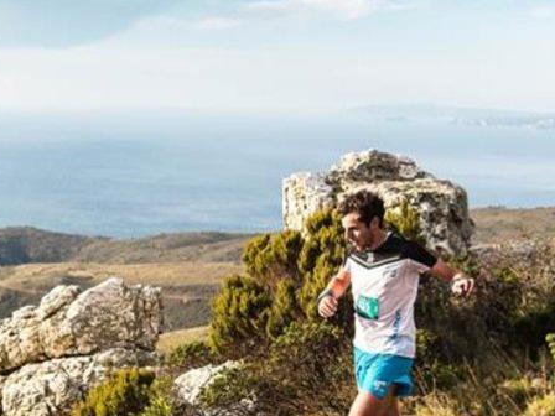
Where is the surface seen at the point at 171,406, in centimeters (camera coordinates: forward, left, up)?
(923, 107, -199)

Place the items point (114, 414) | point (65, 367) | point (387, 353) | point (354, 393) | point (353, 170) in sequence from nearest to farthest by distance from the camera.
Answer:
1. point (387, 353)
2. point (354, 393)
3. point (114, 414)
4. point (65, 367)
5. point (353, 170)

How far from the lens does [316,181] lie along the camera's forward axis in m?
15.8

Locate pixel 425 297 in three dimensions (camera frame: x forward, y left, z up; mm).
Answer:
(10061, -1496, -932)

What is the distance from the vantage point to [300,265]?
465 inches

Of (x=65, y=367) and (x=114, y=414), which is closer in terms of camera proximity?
(x=114, y=414)

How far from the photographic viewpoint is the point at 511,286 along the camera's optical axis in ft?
33.2

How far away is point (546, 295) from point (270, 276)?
354cm

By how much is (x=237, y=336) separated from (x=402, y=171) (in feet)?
19.7

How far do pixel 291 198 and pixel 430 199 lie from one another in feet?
9.27

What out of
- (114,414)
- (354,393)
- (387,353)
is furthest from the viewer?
(114,414)

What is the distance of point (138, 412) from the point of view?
33.5 feet

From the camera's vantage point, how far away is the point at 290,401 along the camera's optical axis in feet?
28.6

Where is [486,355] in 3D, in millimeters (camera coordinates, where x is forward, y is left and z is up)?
(8978, -1863, -1352)

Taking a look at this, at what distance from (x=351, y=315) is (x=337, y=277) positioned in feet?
10.6

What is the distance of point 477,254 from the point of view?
45.3 feet

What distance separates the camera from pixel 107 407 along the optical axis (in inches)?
409

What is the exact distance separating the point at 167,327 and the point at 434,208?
53.2m

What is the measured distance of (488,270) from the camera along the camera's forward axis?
11123 mm

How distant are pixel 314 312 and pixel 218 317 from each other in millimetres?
2077

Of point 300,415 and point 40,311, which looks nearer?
point 300,415

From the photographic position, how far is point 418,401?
8.42m

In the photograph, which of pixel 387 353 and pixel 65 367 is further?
pixel 65 367
